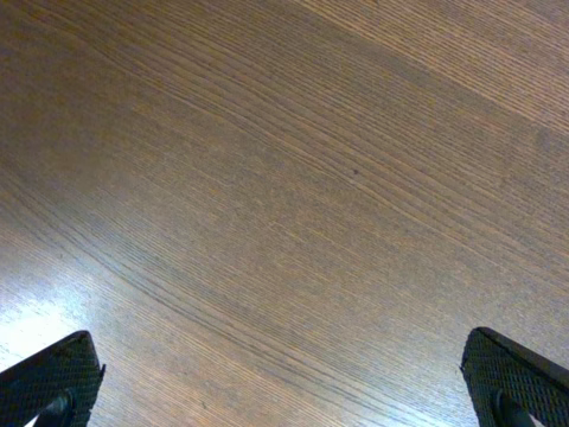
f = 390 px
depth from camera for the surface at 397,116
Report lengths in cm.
29.0 cm

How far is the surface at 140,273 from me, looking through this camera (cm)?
33.1 cm

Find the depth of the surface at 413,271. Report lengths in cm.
30.0 cm

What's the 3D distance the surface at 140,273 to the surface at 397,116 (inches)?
9.7 in

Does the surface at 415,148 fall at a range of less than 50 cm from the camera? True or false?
true

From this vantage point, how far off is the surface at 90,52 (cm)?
31.8 cm

